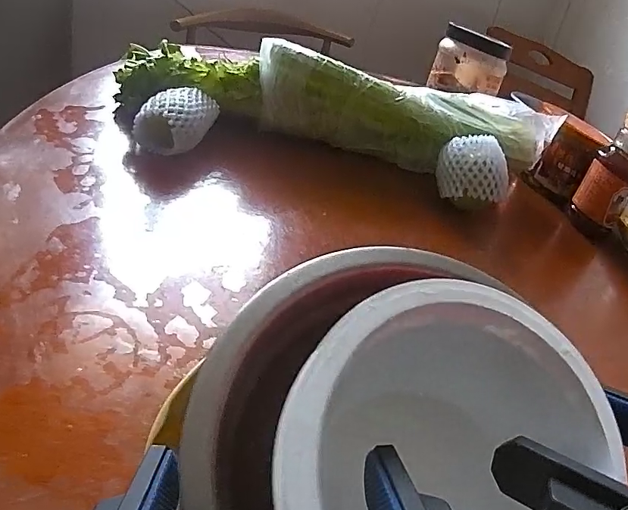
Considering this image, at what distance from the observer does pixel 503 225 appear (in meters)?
0.40

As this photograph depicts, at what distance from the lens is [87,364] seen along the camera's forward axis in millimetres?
189

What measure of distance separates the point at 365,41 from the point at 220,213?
1.22 metres

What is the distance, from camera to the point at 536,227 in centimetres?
42.3

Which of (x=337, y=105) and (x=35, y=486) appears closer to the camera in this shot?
(x=35, y=486)

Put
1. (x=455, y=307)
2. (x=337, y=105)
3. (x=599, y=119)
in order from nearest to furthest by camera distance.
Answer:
1. (x=455, y=307)
2. (x=337, y=105)
3. (x=599, y=119)

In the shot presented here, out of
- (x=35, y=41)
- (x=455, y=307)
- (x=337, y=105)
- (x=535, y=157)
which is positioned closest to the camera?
(x=455, y=307)

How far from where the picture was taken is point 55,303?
0.691ft

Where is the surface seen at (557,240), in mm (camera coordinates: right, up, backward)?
(242, 23, -419)

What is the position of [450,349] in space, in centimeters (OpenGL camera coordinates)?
(4.2, -2.8, -13.7)

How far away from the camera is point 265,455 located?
0.11 meters

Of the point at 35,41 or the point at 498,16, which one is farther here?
the point at 498,16

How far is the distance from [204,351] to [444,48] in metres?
0.53

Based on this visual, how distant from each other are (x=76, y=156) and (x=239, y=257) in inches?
6.77

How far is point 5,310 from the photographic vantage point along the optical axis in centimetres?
19.8

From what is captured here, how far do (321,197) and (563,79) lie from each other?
1.29 m

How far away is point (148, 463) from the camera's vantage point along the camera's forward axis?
96 mm

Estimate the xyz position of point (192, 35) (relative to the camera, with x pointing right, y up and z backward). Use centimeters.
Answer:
(-29.7, 58.3, -108.8)

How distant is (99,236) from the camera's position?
258mm

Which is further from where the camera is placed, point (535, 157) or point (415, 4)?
point (415, 4)

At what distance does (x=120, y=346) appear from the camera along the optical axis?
0.20 metres

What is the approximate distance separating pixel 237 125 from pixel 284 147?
0.05 m

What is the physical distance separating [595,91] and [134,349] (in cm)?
153.9
